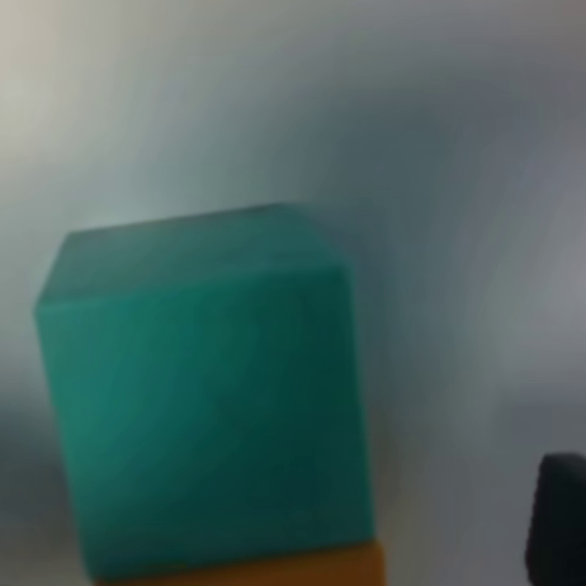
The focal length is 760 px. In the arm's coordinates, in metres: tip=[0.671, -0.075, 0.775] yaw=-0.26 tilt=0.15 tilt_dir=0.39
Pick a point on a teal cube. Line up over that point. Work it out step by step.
Teal cube: at (206, 393)
Going straight down, the gripper lands at: (213, 505)
Offset right in the picture ≈ -0.003 m
Offset up in the picture ≈ 0.022 m
Picture right, in the arm's axes = (cos(yaw), sin(yaw)) = (cos(-0.26), sin(-0.26)) = (0.966, -0.257)
Picture up, in the arm's axes = (-sin(yaw), cos(yaw)) = (0.257, 0.966)
Move = offset right * picture right + offset up * picture up = -0.003 * (0.966, -0.257) + 0.022 * (0.257, 0.966) = (0.003, 0.022) m
Goal = tip + move = (0.671, -0.075) + (0.003, 0.022) = (0.674, -0.053) m
Length of the move = sqrt(0.003^2 + 0.022^2) = 0.022 m
Already lined up (within 0.02 m)? 0.022 >= 0.02, so no
